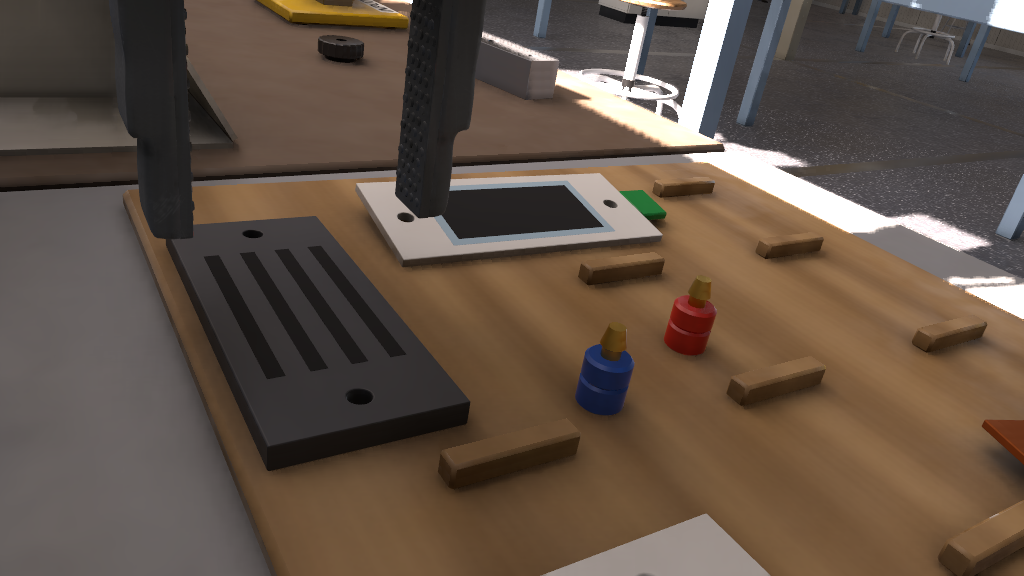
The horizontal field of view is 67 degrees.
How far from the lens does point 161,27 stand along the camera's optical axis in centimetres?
18.4

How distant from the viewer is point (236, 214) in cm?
31.8

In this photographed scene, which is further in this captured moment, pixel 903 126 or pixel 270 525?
pixel 903 126

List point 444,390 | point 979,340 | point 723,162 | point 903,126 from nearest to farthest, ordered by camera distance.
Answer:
1. point 444,390
2. point 979,340
3. point 723,162
4. point 903,126

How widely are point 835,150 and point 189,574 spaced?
409.9 centimetres

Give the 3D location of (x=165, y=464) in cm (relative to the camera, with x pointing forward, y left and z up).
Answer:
(19.9, 8.8, -4.5)

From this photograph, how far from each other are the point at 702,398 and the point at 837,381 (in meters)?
0.058

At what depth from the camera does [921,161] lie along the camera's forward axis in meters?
3.915

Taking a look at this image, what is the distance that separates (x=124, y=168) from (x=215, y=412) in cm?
20.4

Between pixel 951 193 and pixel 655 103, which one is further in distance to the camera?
pixel 655 103

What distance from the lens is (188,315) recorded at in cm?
24.7

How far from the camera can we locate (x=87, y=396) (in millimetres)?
217

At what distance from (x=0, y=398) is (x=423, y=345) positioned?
0.115m

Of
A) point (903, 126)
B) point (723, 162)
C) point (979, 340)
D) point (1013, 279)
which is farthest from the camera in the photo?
point (903, 126)

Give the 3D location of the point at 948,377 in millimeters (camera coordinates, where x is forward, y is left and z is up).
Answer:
(290, -162, -33)

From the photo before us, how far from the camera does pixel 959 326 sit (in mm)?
313

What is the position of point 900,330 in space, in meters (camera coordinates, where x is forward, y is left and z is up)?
(0.320, -0.159, -0.017)

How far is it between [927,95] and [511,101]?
6275 mm

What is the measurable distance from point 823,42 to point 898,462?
8613 millimetres

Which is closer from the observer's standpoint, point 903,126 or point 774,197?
point 774,197

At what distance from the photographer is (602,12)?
699.5 cm

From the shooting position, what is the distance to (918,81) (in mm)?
6466

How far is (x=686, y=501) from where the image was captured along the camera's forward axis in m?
0.205
